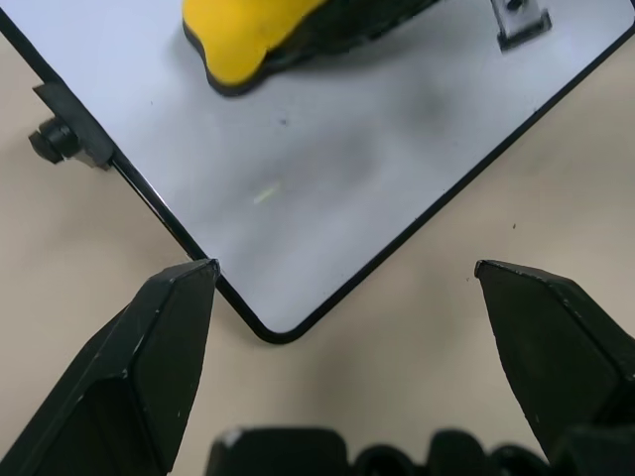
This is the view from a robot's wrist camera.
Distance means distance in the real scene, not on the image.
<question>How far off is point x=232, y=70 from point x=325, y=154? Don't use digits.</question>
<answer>two inches</answer>
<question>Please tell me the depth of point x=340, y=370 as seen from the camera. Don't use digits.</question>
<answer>six inches</answer>
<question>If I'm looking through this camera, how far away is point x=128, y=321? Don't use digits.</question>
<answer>three inches</answer>
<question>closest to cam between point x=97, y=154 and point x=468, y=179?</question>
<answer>point x=97, y=154</answer>
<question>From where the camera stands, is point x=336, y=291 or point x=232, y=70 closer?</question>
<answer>point x=232, y=70</answer>
